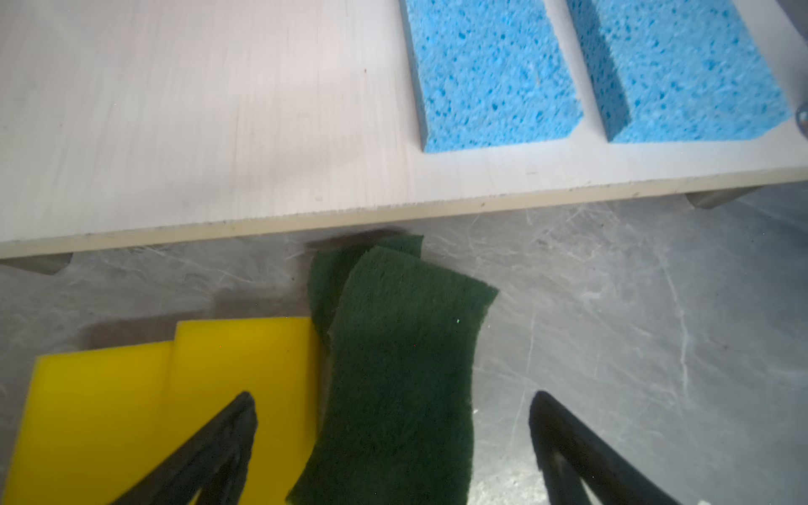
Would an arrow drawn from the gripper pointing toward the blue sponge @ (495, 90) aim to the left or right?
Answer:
Right.
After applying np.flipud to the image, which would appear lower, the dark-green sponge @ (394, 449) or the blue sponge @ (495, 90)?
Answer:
The blue sponge.
